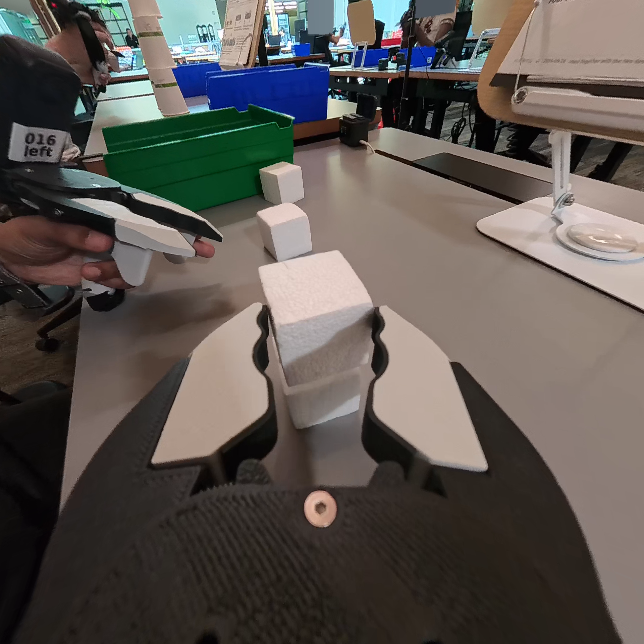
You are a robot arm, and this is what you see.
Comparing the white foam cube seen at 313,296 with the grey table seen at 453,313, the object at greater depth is the grey table.
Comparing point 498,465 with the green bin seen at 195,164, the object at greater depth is the green bin seen at 195,164.
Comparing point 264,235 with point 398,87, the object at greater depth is point 398,87.
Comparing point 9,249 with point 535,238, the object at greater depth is point 535,238.
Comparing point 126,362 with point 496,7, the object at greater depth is point 496,7.
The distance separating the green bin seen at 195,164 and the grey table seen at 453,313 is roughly 42 cm.
